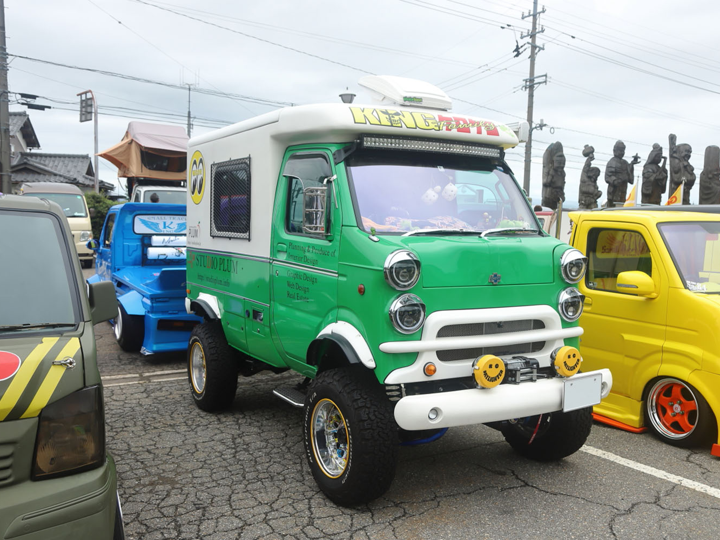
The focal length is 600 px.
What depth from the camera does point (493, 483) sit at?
167 inches

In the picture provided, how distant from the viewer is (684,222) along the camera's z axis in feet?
17.5

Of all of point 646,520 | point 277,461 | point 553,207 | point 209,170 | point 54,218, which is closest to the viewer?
point 54,218

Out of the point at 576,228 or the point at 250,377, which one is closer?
the point at 576,228

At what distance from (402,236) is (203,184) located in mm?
2991

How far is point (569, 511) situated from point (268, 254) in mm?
2820

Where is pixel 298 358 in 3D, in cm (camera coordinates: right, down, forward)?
(-45, 66, 446)

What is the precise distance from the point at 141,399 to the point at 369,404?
3416mm

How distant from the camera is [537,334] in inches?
154

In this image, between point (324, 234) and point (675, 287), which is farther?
point (675, 287)

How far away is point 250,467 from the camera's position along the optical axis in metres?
4.47

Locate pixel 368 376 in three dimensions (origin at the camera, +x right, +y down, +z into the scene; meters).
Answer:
(0.05, 0.68, 3.80)

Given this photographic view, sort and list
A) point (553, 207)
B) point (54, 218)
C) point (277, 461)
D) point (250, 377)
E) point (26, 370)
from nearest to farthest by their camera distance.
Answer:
point (26, 370) → point (54, 218) → point (277, 461) → point (250, 377) → point (553, 207)

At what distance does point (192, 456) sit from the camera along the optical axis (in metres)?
4.67

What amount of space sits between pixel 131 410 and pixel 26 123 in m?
41.4

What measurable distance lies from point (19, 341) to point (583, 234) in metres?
4.95

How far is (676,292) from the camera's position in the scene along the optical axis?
192 inches

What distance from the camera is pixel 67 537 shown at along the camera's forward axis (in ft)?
7.37

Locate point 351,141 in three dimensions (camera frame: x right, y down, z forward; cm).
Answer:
(-6, -89, 412)

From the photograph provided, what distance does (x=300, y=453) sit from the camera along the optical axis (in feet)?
15.6

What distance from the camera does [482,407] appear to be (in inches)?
139

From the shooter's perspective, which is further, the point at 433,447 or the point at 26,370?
the point at 433,447

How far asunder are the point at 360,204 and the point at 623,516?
8.43ft
